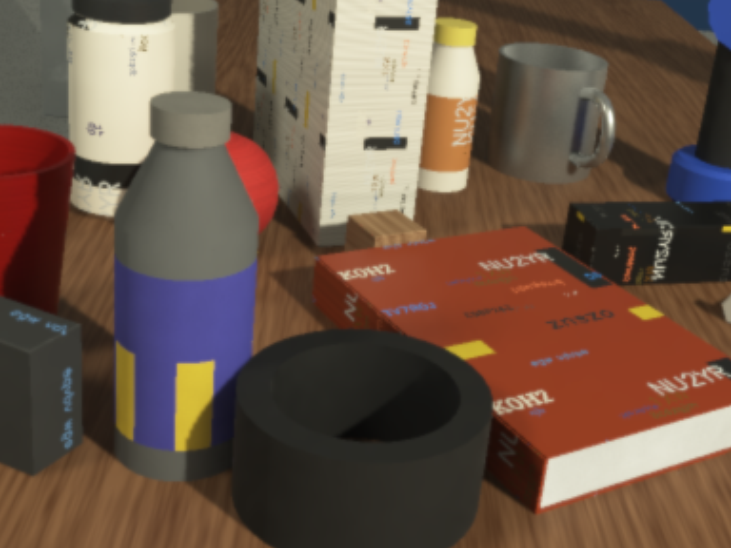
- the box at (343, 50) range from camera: 642 mm
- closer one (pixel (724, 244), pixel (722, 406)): Pixel (722, 406)
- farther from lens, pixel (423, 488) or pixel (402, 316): Pixel (402, 316)
